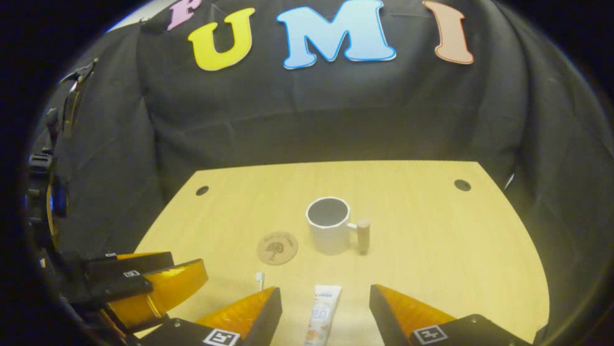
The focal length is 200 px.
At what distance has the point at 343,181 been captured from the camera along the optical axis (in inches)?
22.72

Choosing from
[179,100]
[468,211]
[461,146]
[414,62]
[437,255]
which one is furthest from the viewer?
[179,100]

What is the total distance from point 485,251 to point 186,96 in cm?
112.7

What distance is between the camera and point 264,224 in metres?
0.469

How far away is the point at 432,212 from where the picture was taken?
1.339 ft

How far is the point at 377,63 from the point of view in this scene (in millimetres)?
489

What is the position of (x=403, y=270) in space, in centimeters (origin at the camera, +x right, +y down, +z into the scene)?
(17.9, 20.2, 29.8)

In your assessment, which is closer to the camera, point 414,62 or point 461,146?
point 414,62

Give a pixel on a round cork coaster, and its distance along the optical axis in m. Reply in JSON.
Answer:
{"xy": [277, 247], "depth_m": 0.397}

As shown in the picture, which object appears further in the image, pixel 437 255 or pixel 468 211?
pixel 468 211

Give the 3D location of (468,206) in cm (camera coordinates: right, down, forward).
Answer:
(42.8, 8.7, 39.5)

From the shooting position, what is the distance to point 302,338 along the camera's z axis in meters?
0.214

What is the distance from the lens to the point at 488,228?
31.8 centimetres

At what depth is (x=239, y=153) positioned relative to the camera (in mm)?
769

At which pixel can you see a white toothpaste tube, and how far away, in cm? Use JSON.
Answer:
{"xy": [320, 321], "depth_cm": 23.3}

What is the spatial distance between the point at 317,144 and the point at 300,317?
22.57 inches

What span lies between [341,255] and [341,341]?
7.56 inches

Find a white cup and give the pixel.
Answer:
(330, 224)

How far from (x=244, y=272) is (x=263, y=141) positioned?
0.517 m

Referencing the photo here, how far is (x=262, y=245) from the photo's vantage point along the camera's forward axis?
40.7 centimetres
